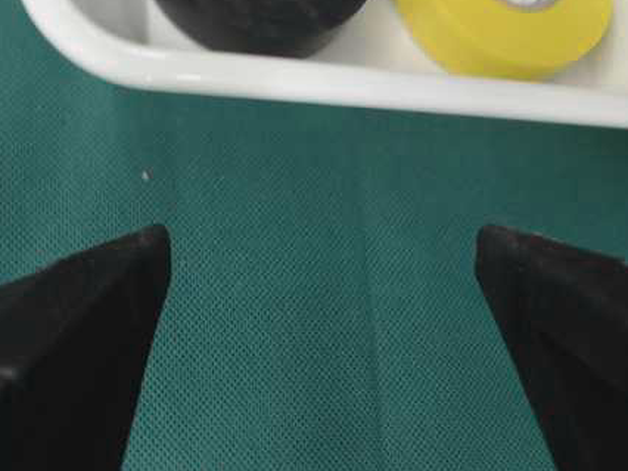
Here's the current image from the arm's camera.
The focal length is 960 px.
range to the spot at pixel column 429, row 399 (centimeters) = 28
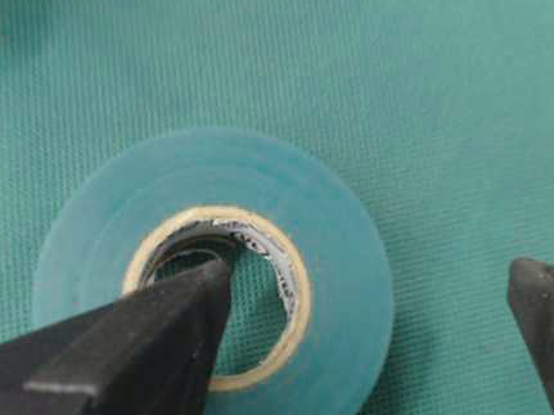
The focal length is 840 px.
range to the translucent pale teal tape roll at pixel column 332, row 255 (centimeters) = 17
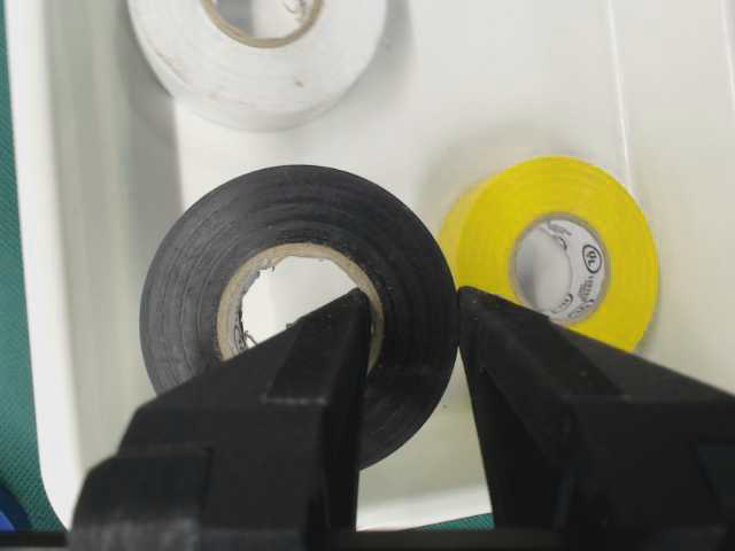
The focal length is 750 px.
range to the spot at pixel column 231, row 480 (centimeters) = 8
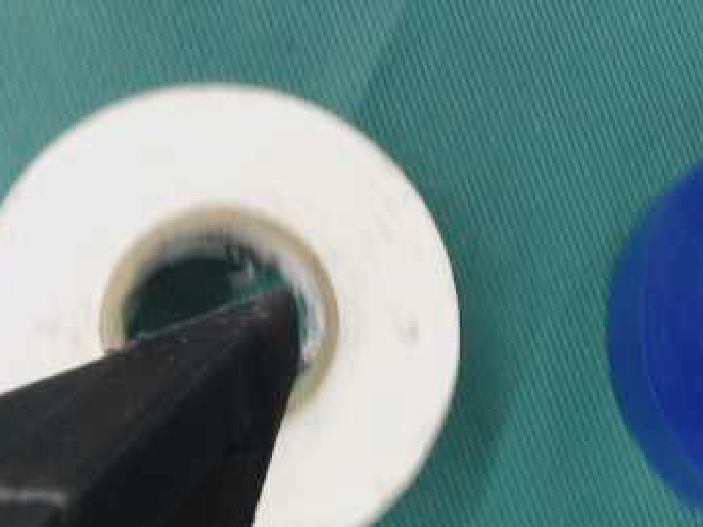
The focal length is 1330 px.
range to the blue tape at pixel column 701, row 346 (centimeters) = 22
